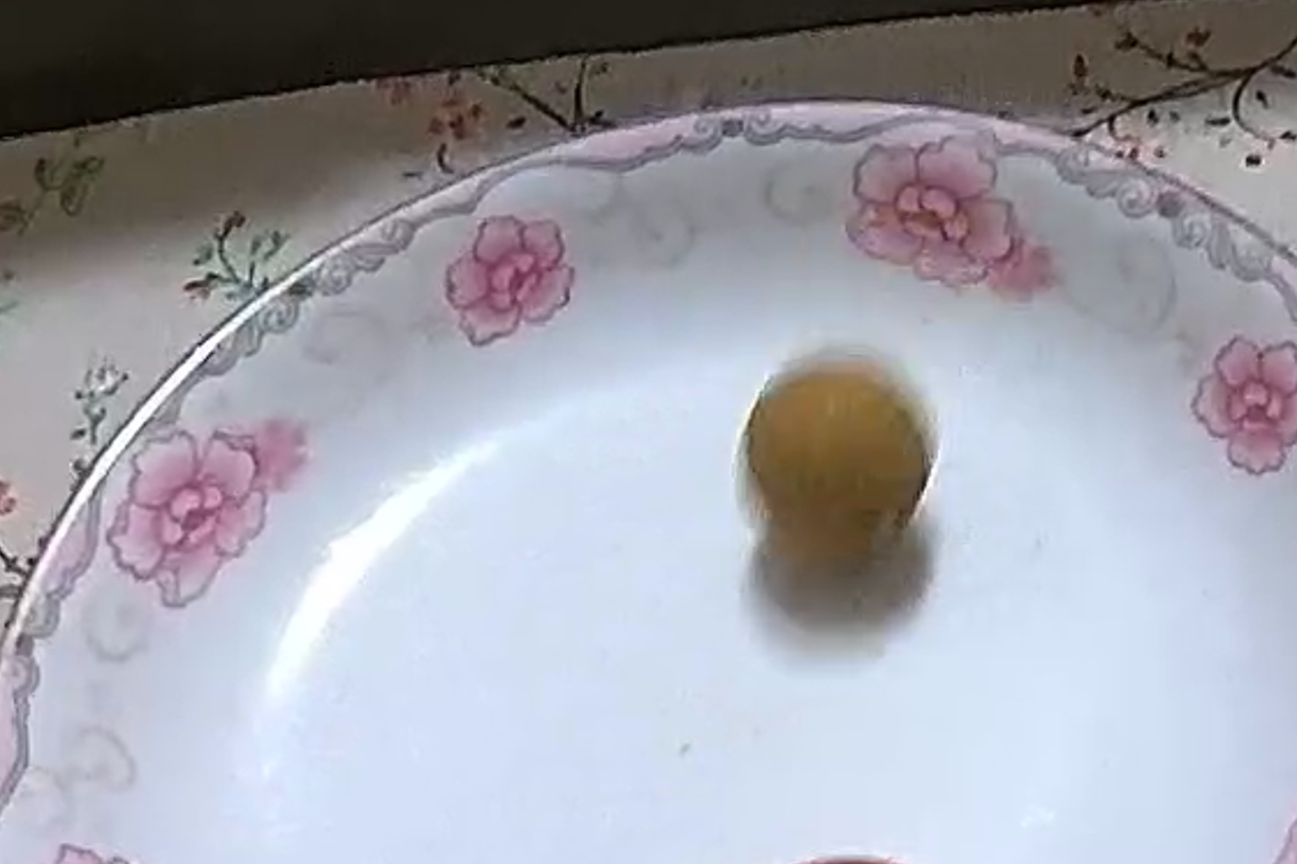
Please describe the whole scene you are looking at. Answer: A white dish decorated with pink flowers and a grey scrolled border sits on a pale surface printed with small sprigs. A blurry, round, yellow-brown object is in or just above the dish, with a shadow next to it. A dark area runs along the top of the view, and a bit of something reddish just shows at the bottom edge.
Could you tell me the width of the small tan round fruit at <834, 450>? Answer: 0.024m
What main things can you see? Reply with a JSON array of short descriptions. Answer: ["white dish with pink flowers", "round yellow-brown object", "patterned surface under the dish"]
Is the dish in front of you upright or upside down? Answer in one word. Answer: Upright
